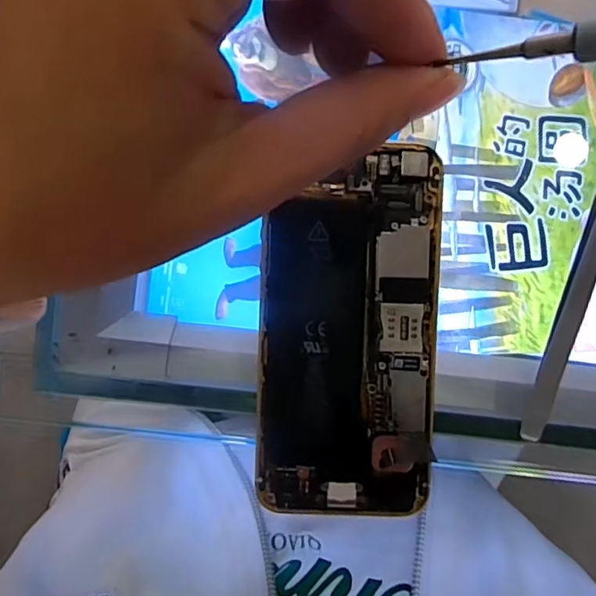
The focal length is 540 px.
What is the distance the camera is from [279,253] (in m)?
0.18

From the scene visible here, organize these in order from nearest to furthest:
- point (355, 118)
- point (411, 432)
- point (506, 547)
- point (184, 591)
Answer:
point (355, 118) → point (411, 432) → point (184, 591) → point (506, 547)

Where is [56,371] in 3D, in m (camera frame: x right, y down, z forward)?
(-0.085, 0.026, 0.192)

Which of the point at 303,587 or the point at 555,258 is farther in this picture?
the point at 555,258

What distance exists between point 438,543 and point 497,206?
179 millimetres

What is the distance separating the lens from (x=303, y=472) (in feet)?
0.60

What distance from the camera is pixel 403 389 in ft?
0.60

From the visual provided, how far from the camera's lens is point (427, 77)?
0.11 m

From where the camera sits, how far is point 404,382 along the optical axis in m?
0.18

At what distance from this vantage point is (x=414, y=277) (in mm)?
181

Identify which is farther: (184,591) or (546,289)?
(546,289)

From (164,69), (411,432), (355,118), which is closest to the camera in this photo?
(164,69)

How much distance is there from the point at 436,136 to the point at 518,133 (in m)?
0.05

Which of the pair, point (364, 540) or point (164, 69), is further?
point (364, 540)

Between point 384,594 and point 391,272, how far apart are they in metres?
0.16

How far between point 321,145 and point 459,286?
0.690ft

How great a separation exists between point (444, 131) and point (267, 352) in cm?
18.3

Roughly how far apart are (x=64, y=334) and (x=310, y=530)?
147mm

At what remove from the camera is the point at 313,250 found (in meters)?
0.18

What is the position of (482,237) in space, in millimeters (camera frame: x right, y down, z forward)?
(103, -34, 302)

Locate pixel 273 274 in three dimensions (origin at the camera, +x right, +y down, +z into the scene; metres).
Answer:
(-0.008, -0.008, 0.181)

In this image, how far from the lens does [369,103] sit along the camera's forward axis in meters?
0.11

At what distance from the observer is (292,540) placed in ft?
0.82
